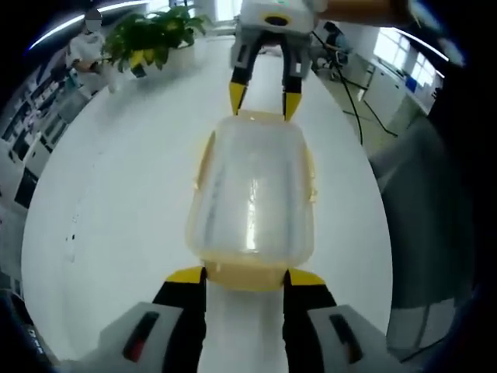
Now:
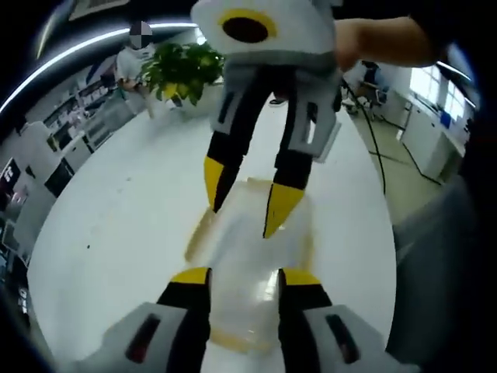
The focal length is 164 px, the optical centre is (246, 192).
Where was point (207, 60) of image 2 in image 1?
[174, 24]
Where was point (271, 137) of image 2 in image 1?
hidden
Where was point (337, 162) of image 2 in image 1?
[309, 108]
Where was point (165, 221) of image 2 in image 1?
[152, 178]
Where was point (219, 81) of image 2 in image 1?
[183, 45]
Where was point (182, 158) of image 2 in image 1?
[156, 118]
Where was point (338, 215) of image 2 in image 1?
[319, 149]
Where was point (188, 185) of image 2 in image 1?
[169, 139]
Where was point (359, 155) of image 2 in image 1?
[327, 102]
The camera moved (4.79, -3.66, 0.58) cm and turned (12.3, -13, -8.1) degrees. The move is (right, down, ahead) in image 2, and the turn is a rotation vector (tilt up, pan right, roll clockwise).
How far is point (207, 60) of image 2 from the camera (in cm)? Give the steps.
In image 1: (174, 24)
Lens distortion: too large to triangulate
Depth ≈ 37.9 cm
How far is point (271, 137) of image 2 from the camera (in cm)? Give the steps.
In image 1: hidden, so can't triangulate
Depth ≈ 39.5 cm
